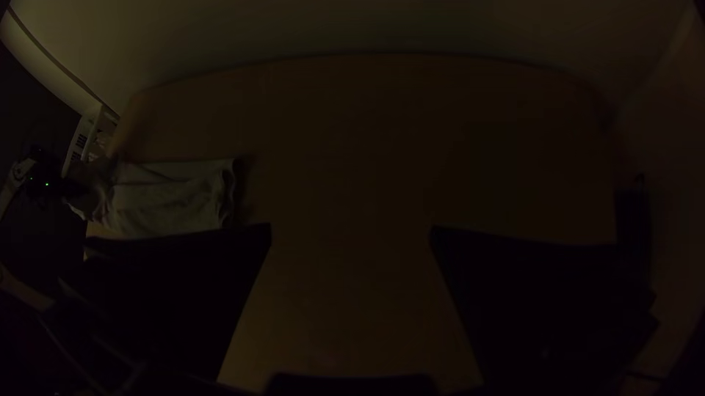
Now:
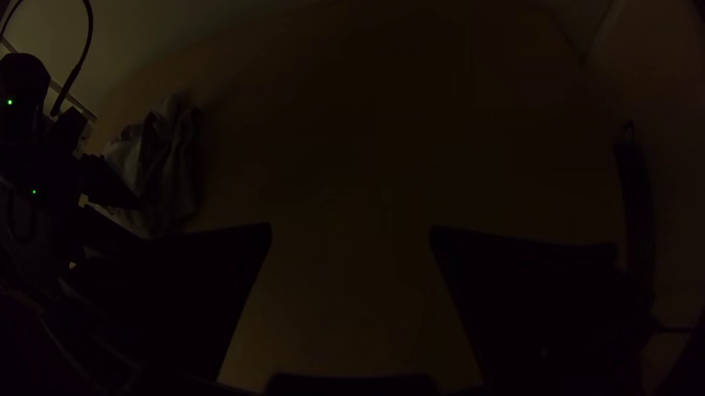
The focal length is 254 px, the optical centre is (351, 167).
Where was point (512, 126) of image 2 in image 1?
[539, 227]
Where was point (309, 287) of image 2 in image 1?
[352, 347]
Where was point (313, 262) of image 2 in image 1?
[358, 329]
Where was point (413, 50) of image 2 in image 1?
[466, 138]
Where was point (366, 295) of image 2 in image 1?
[398, 357]
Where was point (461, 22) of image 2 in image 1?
[512, 106]
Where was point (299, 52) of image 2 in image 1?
[352, 117]
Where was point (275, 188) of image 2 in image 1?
[327, 263]
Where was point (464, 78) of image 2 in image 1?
[507, 176]
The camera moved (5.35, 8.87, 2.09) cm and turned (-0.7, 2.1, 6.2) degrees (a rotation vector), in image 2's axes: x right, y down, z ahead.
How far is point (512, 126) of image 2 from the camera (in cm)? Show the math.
Same point in image 1: (539, 227)
Lens distortion: too large to triangulate
Estimated depth ~ 22.5 cm
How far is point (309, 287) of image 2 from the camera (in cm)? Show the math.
Same point in image 1: (352, 347)
Lens distortion: too large to triangulate
Estimated depth ~ 21.4 cm
